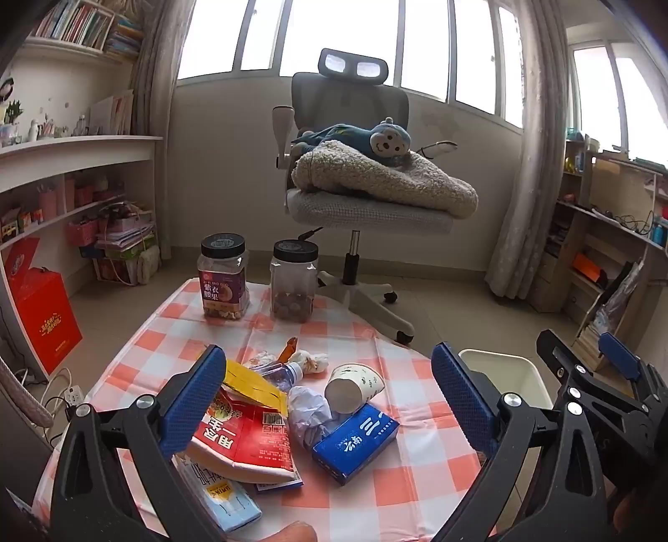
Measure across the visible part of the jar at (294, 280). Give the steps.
True span ≈ 9.4 cm
Edges: (270, 280), (316, 281)
Span in the image = sqrt((316 - 270)^2 + (281 - 280)^2) = 46 px
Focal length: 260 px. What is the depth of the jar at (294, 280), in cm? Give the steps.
Distance = focal length * true span / span in the image = 260 * 9.4 / 46 = 53.1 cm
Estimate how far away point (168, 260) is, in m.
1.348
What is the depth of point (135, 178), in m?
1.060
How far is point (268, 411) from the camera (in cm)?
26.8
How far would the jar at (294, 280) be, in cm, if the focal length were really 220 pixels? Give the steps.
Distance = focal length * true span / span in the image = 220 * 9.4 / 46 = 45.0 cm
